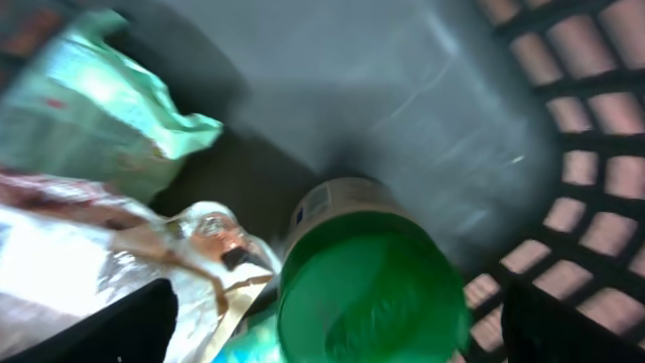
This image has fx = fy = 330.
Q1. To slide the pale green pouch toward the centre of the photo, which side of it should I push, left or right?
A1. left

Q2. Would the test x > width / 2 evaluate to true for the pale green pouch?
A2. no

